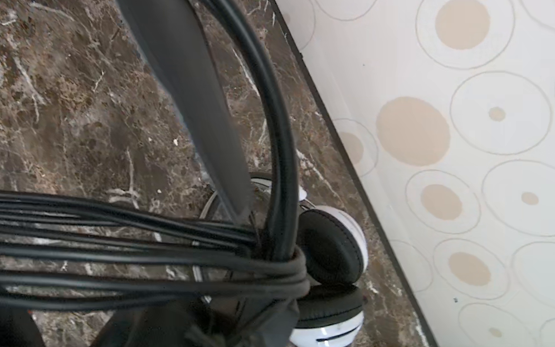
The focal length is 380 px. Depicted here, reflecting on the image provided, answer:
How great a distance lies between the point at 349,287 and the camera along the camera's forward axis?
1.550ft

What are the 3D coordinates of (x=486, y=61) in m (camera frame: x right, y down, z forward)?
(0.239, -0.124, 0.455)

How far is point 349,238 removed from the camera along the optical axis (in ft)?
1.494

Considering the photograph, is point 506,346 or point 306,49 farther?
point 506,346

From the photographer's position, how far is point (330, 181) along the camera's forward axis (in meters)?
0.582

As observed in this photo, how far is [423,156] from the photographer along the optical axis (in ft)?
1.872

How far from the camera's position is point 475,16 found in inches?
17.23

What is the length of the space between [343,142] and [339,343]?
0.310 m

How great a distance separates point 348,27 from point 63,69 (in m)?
0.379

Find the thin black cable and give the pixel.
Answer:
[49,250]

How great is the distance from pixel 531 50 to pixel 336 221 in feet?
0.888

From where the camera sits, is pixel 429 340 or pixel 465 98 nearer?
pixel 465 98

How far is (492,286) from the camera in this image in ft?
2.005

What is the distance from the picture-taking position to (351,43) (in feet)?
1.790

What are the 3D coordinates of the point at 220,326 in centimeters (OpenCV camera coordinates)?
(-1.4, 3.5, 9.4)

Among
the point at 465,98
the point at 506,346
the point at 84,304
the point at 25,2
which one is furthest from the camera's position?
the point at 506,346

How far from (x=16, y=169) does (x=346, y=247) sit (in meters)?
0.351

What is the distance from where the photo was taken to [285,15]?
0.583 meters
